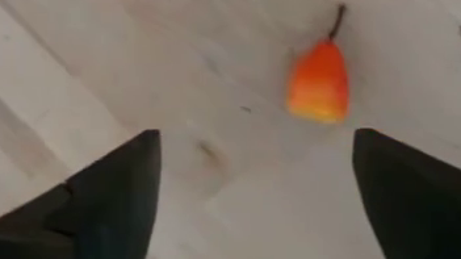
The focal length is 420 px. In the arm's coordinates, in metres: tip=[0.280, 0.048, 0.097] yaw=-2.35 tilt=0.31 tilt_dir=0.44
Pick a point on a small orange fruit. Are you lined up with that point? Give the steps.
Small orange fruit: at (318, 84)
Spot straight below the gripper: (293, 68)
Offset right in the image ≈ 0.012 m
Offset up in the image ≈ -0.004 m
Image right, in the arm's axes = (cos(yaw), sin(yaw)) = (cos(-2.35), sin(-2.35)) = (-0.703, -0.711)
Image up, in the arm's axes = (-sin(yaw), cos(yaw)) = (0.711, -0.703)
Move = offset right × image right + offset up × image up = 0.012 × (-0.703, -0.711) + (-0.004) × (0.711, -0.703) = (-0.011, -0.006) m
New position = tip + move = (0.280, 0.048) + (-0.011, -0.006) = (0.269, 0.042) m
Length of the move = √((-0.011)² + (-0.006)²) = 0.013 m
Lined up (within 0.02 m)? 0.013 < 0.02, so yes
